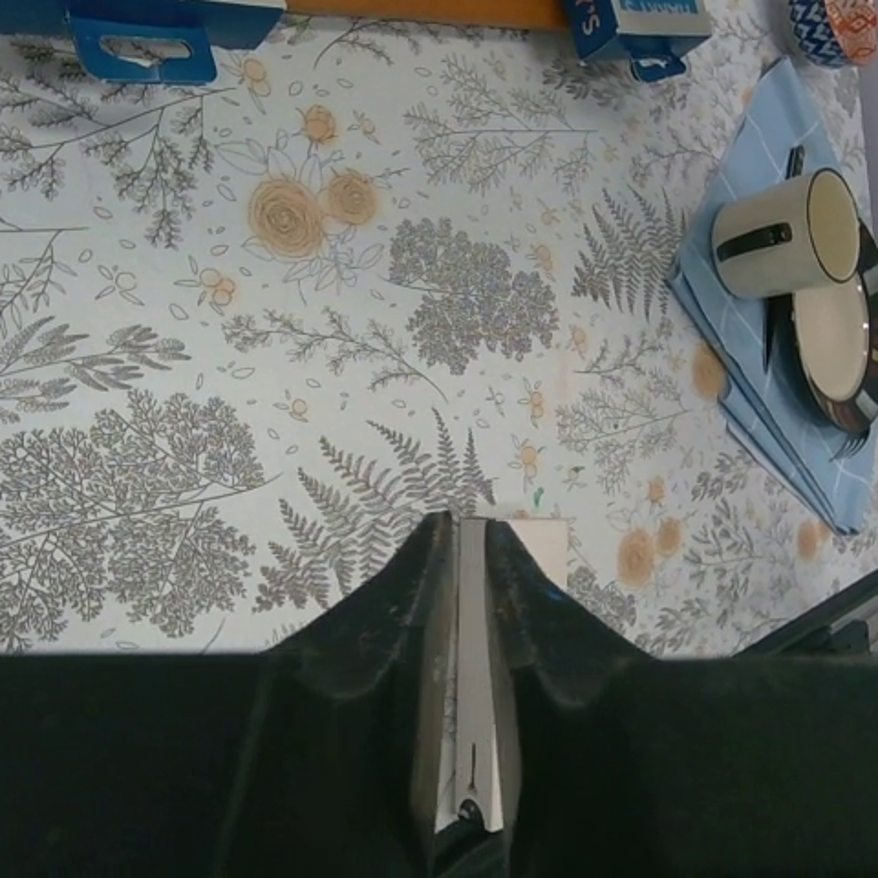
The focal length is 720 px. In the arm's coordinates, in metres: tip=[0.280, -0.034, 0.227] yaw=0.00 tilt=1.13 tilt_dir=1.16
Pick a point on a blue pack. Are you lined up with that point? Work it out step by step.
Blue pack: pixel (648, 35)
Going straight down, the gripper lands at: (158, 522)
Error right in the image ≈ 0.257 m
Error up in the image ≈ 0.303 m
Image right, in the arm's axes = (cos(yaw), sin(yaw)) = (cos(0.00), sin(0.00)) = (1.000, 0.000)
Image up, in the arm's axes = (-sin(yaw), cos(yaw)) = (0.000, 1.000)
Move = error right × image right + error up × image up = 0.257 × (1.000, 0.000) + 0.303 × (0.000, 1.000) = (0.257, 0.303) m
Goal = tip + move = (0.280, -0.034) + (0.257, 0.303) = (0.537, 0.269) m
Distance to move = √(0.257² + 0.303²) = 0.397 m
Lined up (within 0.02 m)? 0.397 ≥ 0.02, so no
